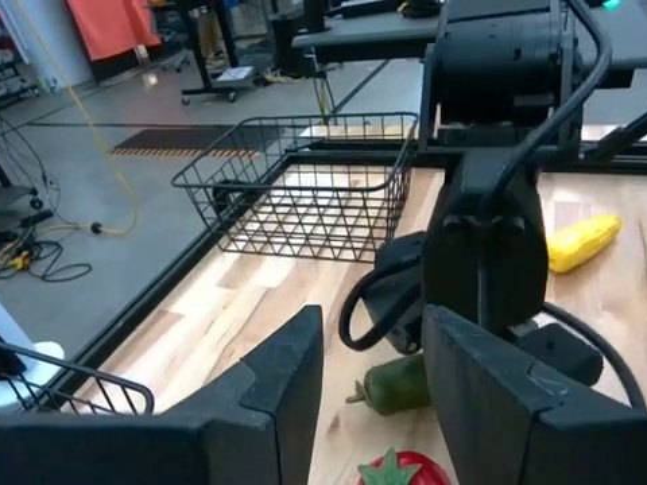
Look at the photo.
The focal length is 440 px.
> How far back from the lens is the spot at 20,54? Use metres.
5.34 m
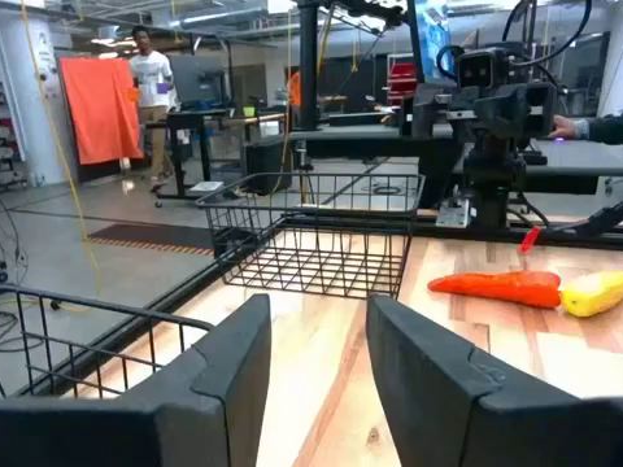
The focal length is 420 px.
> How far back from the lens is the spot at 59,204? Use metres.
4.73 m
